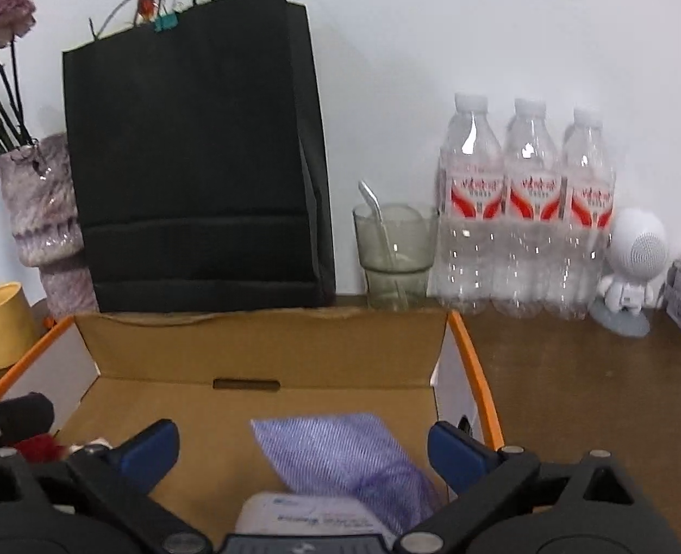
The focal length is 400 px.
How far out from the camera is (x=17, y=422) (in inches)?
4.75

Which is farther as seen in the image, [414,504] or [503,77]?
[503,77]

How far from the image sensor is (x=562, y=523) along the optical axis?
5.2cm

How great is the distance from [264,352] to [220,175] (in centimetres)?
15.5

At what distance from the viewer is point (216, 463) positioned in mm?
245

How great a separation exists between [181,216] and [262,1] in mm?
205

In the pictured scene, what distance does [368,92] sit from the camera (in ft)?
1.281

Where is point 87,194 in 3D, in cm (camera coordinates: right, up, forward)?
(-25.5, 9.3, 35.1)

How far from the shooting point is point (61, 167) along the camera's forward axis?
0.366 m

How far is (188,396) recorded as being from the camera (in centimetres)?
30.8

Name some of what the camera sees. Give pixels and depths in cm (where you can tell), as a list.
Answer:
- glass (393,252)
- white figurine (633,274): 35.6 cm
- white packet (309,519)
- purple cloth pouch (348,459): 22.0 cm

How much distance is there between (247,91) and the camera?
29.6 centimetres

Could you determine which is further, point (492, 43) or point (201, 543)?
point (492, 43)

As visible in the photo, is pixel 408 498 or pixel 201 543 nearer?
pixel 201 543

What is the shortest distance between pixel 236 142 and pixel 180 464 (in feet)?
0.833

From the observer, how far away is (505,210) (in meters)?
0.369

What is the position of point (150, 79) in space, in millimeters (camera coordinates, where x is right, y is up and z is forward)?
(-165, 186, 306)

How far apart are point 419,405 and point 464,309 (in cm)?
16.6
